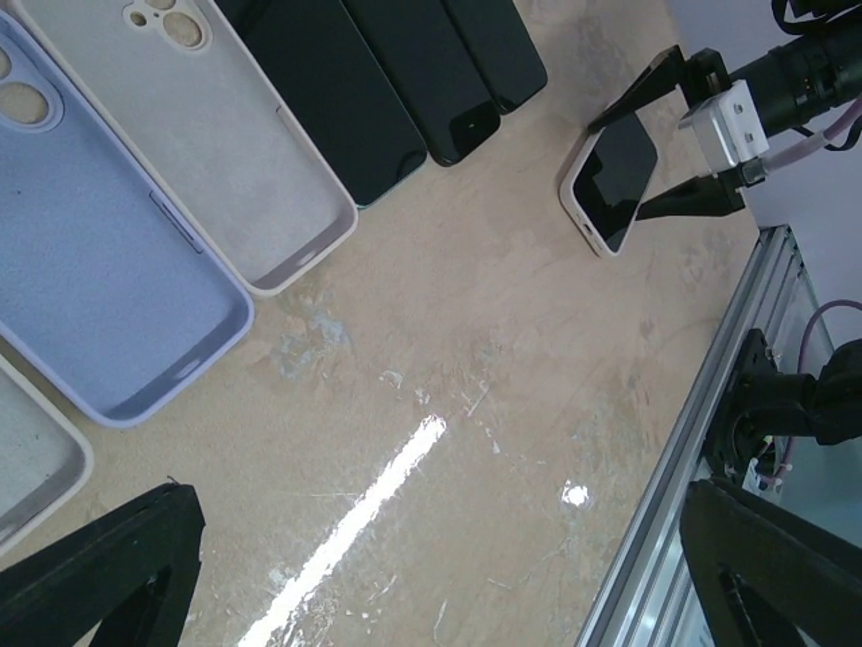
**Question:** how do i move the hand so it points straight at the dark phone at (418, 46), left/right and up/down
**Answer:** Left: 1.3 centimeters, up: 8.7 centimeters.

**Question:** Would you say the phone case at (163, 68) is less than 11 centimeters from the gripper's fingertips? Answer yes or no.
**Answer:** No.

**Question:** How far is the dark phone at (418, 46) from where the picture was taken?
**Answer:** 31.7 centimeters.

